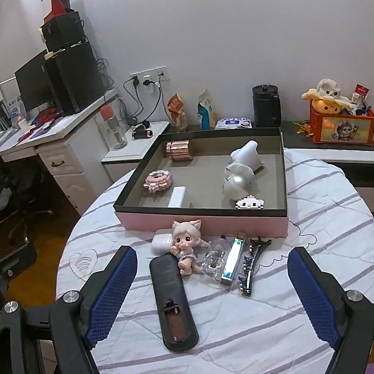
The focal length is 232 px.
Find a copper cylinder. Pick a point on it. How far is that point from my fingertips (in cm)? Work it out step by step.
Where the fingertips would meet: at (212, 253), depth: about 12.9 cm
Copper cylinder: at (179, 150), depth: about 50.0 cm
Ahead = object depth - fingertip depth = 50.0 - 12.9 = 37.1 cm
Right of the fingertips: about -7.1 cm
Down from the fingertips: about -12.2 cm
Straight-line distance = sqrt(ahead^2 + right^2 + down^2) = sqrt(37.1^2 + (-7.1)^2 + (-12.2)^2) = 39.7 cm
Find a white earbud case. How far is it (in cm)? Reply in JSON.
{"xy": [161, 243], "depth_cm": 34.6}
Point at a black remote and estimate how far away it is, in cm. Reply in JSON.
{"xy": [174, 302], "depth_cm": 26.8}
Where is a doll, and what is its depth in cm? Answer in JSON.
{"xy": [186, 242], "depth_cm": 31.8}
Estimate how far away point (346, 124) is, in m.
0.912
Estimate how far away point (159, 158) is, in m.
0.528
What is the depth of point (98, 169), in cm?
119.1
